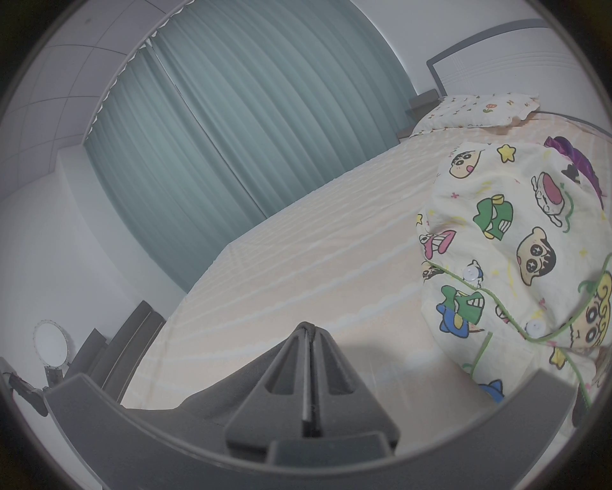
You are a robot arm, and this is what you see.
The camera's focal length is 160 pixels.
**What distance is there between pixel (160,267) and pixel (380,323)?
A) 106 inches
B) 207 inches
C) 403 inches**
A

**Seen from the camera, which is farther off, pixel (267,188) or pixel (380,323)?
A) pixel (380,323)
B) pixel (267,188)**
B

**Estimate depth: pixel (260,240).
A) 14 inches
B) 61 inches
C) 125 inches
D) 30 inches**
D

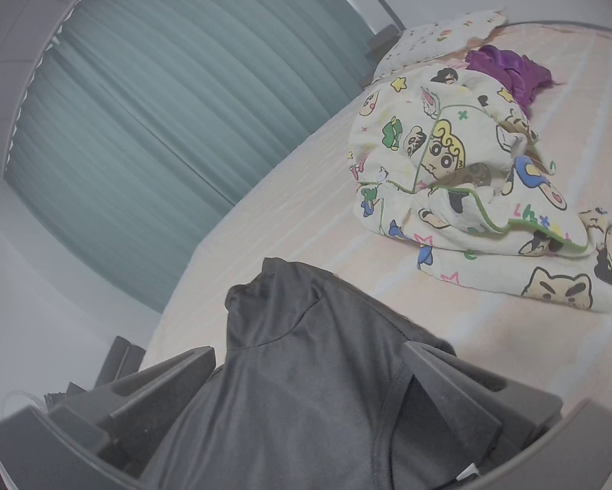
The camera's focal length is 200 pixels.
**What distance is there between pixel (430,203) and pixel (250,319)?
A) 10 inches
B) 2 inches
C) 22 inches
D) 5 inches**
A

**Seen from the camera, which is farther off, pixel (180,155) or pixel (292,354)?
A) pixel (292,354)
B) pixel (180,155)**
B

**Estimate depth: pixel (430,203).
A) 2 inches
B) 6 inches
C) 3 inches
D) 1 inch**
B

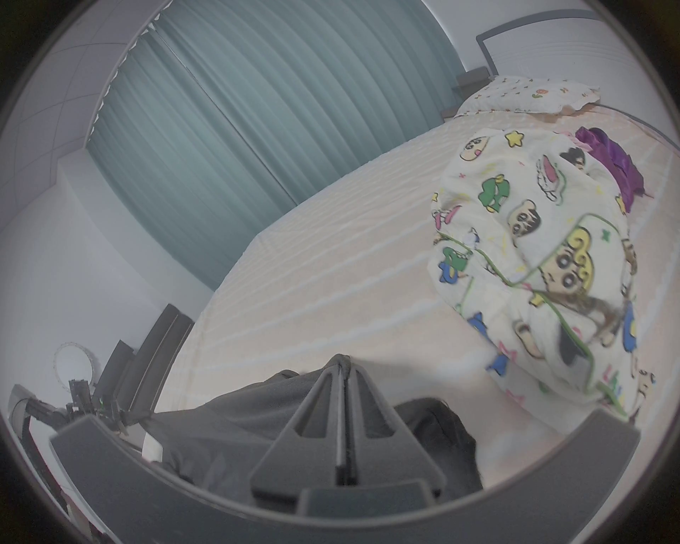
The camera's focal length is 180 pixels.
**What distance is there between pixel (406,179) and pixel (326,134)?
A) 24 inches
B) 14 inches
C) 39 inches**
C

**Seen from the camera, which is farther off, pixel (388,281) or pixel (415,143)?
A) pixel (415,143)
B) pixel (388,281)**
A

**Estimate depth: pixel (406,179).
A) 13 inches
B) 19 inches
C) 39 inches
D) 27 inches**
B

